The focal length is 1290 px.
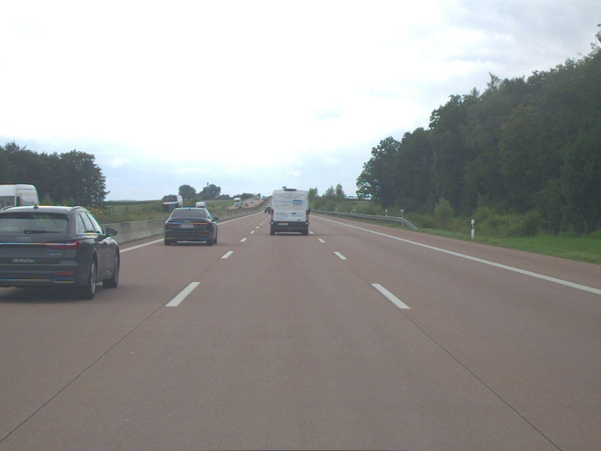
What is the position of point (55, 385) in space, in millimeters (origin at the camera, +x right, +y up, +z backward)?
(-2070, -1347, -10885)

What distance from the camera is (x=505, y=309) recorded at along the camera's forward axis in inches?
767

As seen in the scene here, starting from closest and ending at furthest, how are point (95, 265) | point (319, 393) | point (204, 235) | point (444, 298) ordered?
point (319, 393) < point (95, 265) < point (444, 298) < point (204, 235)

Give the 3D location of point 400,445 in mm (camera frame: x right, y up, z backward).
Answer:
(646, -1412, -8309)

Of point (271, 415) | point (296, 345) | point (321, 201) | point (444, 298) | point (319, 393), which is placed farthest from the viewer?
point (321, 201)

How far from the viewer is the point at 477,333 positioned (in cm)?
1571

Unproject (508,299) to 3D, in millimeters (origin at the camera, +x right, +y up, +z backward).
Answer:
(3452, -1223, -21431)

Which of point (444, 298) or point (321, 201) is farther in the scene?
point (321, 201)

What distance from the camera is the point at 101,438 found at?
27.8 ft

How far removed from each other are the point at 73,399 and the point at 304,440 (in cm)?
233

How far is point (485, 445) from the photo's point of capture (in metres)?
8.33

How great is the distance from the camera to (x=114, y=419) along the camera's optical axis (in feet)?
30.1

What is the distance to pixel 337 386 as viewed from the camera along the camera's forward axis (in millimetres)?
10996

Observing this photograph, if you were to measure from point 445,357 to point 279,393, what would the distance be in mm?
3115

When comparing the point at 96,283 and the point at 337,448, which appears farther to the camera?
the point at 96,283

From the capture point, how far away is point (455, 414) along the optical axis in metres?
9.55

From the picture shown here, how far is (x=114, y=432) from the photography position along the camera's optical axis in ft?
28.7

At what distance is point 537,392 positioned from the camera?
10.8 m

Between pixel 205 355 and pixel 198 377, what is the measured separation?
5.31 feet

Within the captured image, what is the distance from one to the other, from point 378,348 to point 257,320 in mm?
3521

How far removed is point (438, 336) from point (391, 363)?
2.71 m

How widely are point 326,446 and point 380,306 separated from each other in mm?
11292

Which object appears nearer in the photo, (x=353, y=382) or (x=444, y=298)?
(x=353, y=382)
